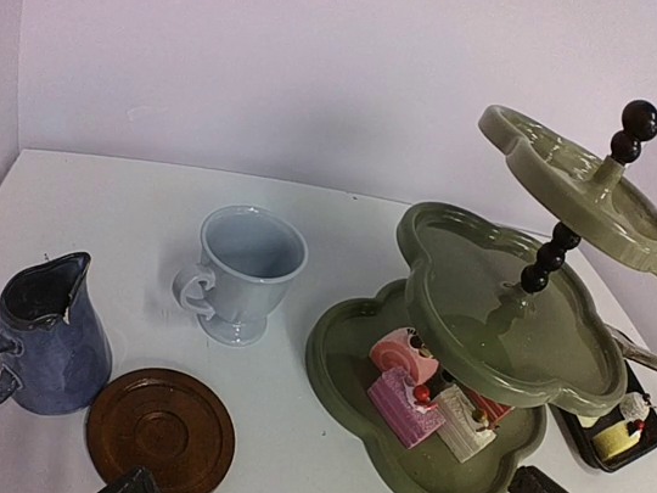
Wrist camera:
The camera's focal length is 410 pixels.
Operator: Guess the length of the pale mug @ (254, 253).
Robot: It measures roughly 11.5 cm.
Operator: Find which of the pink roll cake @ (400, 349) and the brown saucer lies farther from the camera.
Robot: It would be the pink roll cake.
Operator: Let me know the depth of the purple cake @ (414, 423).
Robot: Around 32.9 cm.
